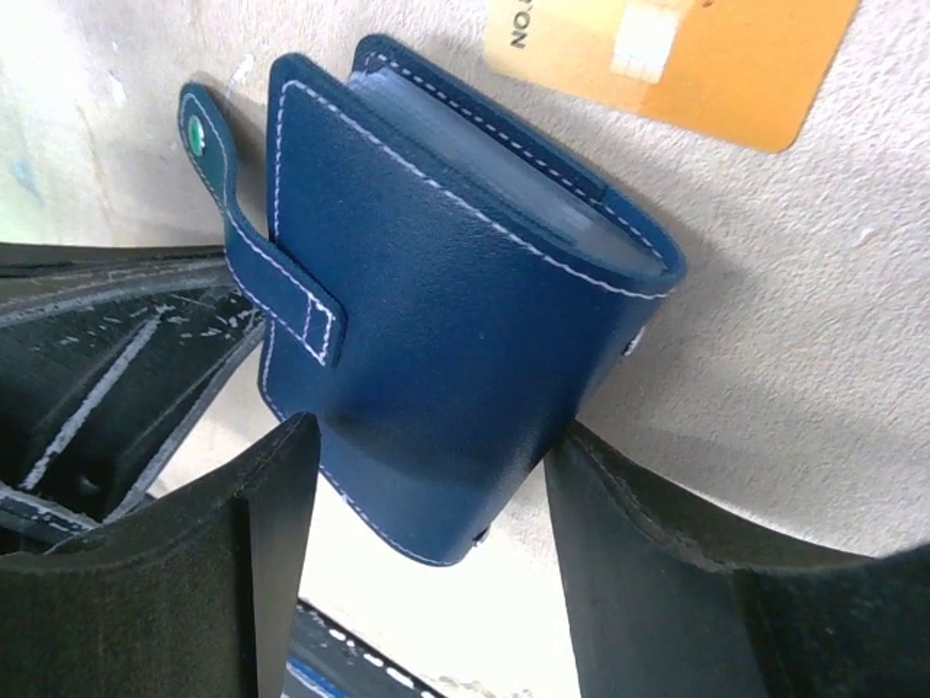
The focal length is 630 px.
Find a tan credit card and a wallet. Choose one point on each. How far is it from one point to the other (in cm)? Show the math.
Tan credit card: pixel (705, 64), depth ≈ 9.5 cm
Wallet: pixel (458, 275), depth ≈ 10.5 cm
Gap in the image plane ≈ 4.8 cm
Depth gap = 10.5 - 9.5 = 1.0 cm
Distance = √(gap in the image plane² + depth gap²) = √(4.8² + 1.0²) = 4.9 cm
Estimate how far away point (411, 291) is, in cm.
11.3
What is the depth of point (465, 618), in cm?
22.6
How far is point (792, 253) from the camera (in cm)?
10.3
